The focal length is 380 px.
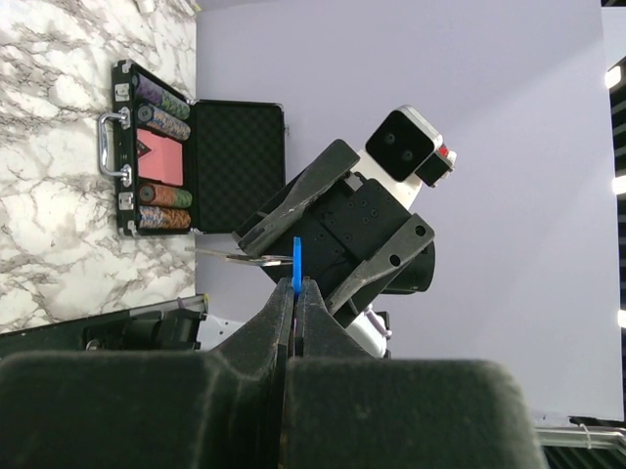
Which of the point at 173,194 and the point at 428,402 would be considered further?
the point at 173,194

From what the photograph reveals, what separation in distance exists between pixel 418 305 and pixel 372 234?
66.2cm

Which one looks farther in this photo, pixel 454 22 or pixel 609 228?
pixel 454 22

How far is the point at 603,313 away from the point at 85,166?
1.031 metres

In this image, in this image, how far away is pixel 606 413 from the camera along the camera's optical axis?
801mm

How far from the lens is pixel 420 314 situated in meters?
0.874

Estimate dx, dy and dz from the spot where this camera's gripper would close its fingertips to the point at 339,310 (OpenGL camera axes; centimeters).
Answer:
(2.2, -2.6, -9.1)

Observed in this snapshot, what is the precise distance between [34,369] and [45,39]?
2.157 ft

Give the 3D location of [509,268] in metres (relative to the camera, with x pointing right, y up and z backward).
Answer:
(0.430, -0.064, -0.846)

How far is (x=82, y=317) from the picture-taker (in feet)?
1.873

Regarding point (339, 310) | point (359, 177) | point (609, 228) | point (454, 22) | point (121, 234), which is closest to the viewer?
point (339, 310)

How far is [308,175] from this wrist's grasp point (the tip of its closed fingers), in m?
0.109

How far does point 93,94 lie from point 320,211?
53.3cm

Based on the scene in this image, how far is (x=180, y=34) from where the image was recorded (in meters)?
0.879

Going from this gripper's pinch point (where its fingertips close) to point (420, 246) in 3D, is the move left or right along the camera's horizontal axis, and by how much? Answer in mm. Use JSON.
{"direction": "right", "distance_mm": 74}

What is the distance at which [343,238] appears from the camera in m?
0.260

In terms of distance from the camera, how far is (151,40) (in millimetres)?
762

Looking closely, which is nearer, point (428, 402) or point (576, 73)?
point (428, 402)

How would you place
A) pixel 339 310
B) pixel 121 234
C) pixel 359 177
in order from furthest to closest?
pixel 121 234 > pixel 359 177 > pixel 339 310

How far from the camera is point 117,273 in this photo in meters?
0.652

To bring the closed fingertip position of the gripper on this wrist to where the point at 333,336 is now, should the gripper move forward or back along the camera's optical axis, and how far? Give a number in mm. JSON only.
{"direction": "back", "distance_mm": 61}

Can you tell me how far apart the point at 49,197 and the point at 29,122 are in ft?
0.323

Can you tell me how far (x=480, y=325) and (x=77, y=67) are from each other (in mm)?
900

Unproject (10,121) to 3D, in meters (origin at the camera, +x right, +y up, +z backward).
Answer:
(-0.373, 0.144, -0.463)

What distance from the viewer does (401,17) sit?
0.913 m

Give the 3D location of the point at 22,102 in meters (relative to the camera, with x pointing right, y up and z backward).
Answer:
(-0.372, 0.174, -0.481)

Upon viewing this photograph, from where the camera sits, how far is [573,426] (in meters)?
0.814
